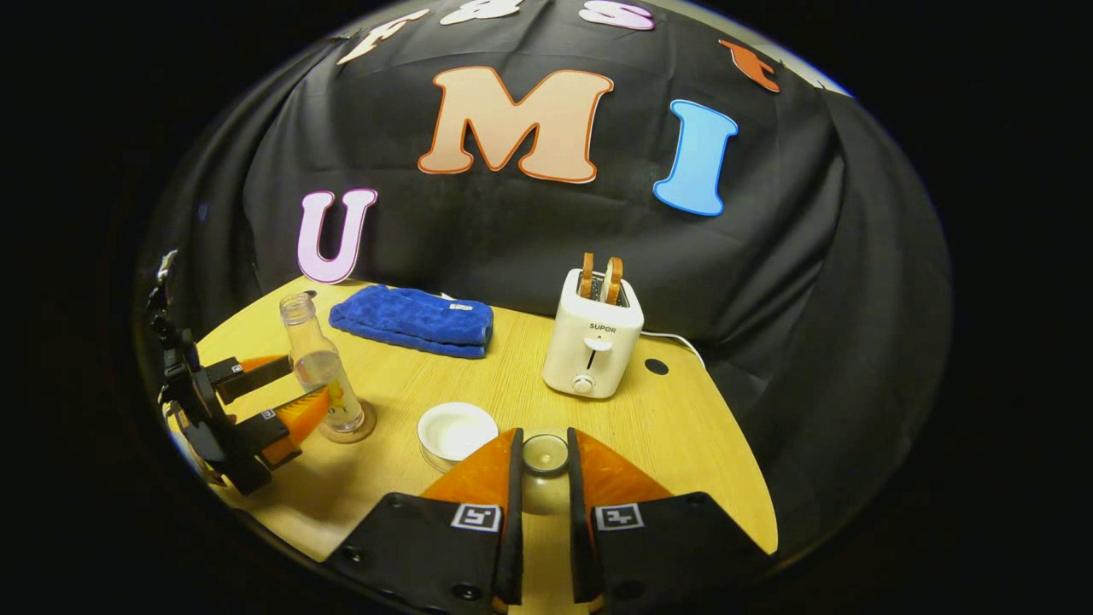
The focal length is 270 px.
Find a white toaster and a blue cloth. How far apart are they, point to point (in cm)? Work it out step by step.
White toaster: pixel (598, 327), depth ≈ 36.5 cm
Blue cloth: pixel (400, 317), depth ≈ 49.8 cm
Difference across the image ≈ 36.7 cm
Depth difference = 49.8 − 36.5 = 13.3 cm
Total distance = √(difference across the image² + depth difference²) = √(36.7² + 13.3²) = 39.0 cm
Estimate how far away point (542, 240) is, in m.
0.589
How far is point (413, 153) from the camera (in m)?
0.483
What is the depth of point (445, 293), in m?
0.694
